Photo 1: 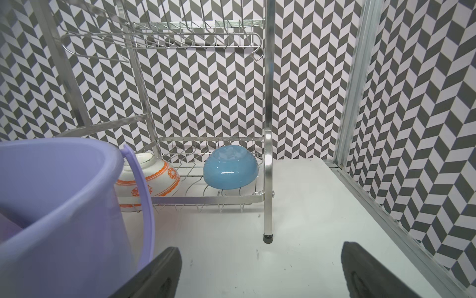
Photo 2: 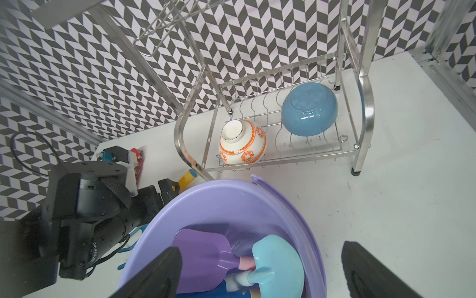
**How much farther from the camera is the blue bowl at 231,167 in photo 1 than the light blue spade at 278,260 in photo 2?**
0.099 m

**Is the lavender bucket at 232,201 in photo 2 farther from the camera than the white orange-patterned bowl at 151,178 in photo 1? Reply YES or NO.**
NO

